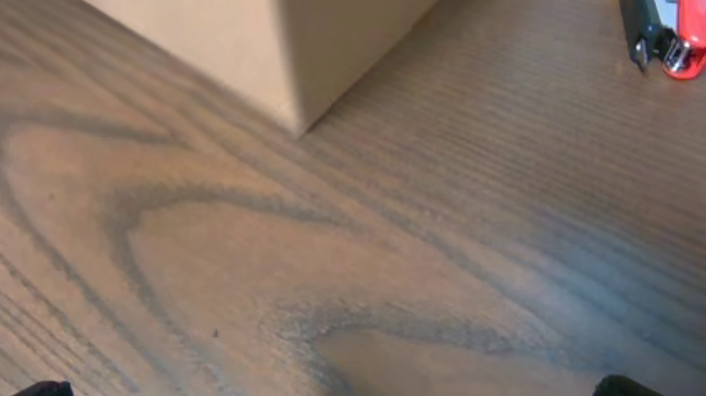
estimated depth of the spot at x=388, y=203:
9 in.
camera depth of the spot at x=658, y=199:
9 in.
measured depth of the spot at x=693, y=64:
10 in.
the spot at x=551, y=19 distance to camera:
11 in.
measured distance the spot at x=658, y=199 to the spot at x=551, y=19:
4 in.
